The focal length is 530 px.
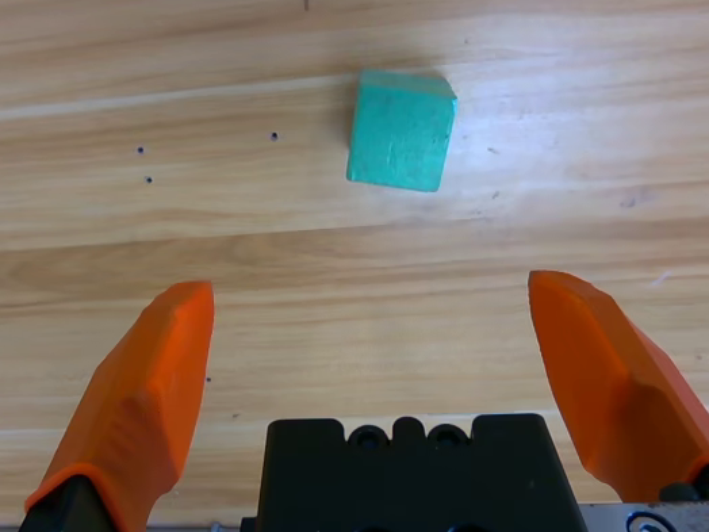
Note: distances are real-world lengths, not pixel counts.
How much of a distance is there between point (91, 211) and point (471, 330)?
225 millimetres

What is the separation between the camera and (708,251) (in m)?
0.283

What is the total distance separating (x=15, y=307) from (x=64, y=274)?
4.6cm

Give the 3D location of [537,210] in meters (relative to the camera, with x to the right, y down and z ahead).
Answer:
(0.094, -0.029, 0.276)

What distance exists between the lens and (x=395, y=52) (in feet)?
0.790

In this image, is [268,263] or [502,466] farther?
[268,263]

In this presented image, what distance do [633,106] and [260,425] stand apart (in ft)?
0.947

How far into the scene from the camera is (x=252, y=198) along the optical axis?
279 mm

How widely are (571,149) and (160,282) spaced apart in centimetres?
23.2

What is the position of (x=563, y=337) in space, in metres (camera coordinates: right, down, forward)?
(0.046, 0.016, 0.119)

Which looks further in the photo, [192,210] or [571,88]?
[192,210]

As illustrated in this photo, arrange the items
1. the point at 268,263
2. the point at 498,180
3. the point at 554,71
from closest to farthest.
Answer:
the point at 554,71
the point at 498,180
the point at 268,263

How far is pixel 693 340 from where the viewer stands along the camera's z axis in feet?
1.024

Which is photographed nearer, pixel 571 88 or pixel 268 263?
pixel 571 88

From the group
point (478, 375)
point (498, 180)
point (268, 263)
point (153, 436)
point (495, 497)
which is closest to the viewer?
point (495, 497)

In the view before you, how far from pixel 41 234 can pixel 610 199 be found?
308mm

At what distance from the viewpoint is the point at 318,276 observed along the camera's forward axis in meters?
0.301

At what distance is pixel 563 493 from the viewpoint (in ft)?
0.215

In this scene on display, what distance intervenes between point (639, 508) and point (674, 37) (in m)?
0.234

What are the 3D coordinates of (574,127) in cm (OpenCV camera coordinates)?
(10.4, -6.6, 25.5)

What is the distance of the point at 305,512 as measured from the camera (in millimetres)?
64

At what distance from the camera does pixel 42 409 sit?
361 millimetres

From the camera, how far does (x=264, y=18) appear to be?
9.28 inches
